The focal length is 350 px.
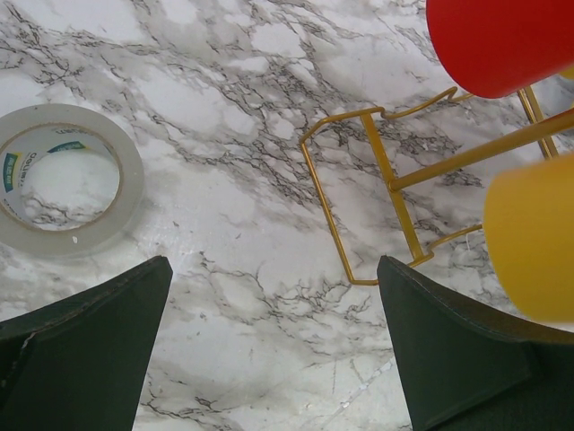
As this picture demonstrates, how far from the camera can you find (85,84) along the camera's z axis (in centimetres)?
30.0

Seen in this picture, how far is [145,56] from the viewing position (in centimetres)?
32.1

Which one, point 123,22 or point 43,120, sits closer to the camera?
point 43,120

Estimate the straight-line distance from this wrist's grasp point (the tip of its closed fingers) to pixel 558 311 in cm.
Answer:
14.5

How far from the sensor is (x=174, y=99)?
32.3cm

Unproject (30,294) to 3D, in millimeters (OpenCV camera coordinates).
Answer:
(-197, 57, 263)

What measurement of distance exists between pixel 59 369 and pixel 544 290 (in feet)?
0.663

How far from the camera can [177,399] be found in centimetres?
28.3

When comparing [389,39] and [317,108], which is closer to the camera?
[317,108]

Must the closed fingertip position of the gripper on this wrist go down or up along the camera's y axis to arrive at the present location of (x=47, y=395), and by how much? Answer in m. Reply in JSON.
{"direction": "down", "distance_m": 0.019}

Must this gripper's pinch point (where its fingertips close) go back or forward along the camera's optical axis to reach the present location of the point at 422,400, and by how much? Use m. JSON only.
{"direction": "back", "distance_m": 0.047}

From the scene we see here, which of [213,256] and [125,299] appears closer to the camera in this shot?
[125,299]

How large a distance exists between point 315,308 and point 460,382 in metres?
0.257

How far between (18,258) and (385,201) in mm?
332

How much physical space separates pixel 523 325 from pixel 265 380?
26.8 cm

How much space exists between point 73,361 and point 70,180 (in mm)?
246

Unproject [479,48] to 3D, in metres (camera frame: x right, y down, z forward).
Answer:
(0.097, -0.087, 0.177)

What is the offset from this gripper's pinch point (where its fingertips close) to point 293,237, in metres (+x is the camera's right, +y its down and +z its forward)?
(0.010, -0.002, 0.188)

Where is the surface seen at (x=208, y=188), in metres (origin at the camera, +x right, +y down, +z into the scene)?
(-0.074, -0.029, 0.319)

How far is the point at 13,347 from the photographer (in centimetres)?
6.5

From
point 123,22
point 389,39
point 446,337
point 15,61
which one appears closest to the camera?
point 446,337

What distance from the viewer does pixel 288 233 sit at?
0.336 m

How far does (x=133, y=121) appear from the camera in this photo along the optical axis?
308 millimetres

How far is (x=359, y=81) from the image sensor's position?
15.42 inches

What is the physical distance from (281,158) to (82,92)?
183mm

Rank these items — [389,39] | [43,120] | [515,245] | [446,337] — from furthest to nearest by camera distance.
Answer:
[389,39] > [43,120] > [515,245] > [446,337]

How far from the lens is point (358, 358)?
0.337 meters
